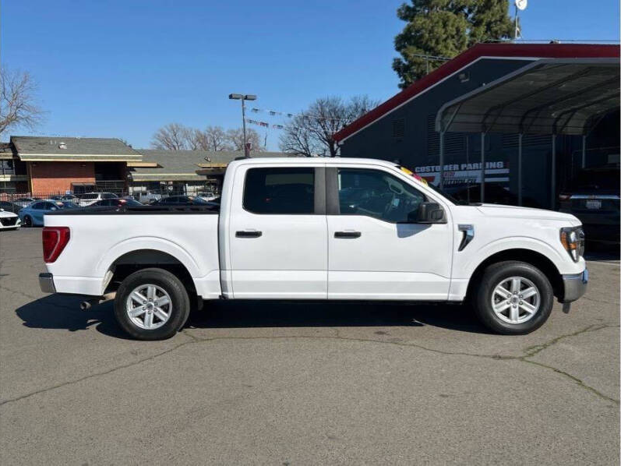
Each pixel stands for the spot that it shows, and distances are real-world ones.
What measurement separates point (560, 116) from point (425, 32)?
23.6 m

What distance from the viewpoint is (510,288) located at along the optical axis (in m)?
5.36

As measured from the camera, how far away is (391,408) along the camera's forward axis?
12.4 feet

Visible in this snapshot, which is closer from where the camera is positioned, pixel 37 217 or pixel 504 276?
pixel 504 276

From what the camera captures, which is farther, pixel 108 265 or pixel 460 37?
pixel 460 37

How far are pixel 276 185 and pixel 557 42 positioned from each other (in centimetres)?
1537

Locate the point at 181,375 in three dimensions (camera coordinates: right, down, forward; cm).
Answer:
(-115, 127, 451)

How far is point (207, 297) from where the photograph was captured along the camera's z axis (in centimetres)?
541

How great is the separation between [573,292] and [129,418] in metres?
4.44

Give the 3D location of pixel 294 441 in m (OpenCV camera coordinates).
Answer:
(-0.11, 1.38, 3.34)

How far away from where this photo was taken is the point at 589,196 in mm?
10106

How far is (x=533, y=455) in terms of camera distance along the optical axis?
312cm

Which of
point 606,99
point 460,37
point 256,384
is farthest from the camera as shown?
point 460,37

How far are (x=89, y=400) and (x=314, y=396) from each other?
180 centimetres

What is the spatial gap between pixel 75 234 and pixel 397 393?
3.72 meters

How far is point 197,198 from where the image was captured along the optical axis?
1191 inches

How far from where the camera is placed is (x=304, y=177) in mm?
5410

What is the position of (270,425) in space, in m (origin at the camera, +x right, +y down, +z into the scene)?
(-0.28, 1.36, 3.57)

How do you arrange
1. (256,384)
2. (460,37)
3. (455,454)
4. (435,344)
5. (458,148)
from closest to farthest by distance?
(455,454) → (256,384) → (435,344) → (458,148) → (460,37)

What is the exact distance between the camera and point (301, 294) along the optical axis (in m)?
5.32

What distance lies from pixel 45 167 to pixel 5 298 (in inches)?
1704

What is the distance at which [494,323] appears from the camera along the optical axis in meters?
5.35
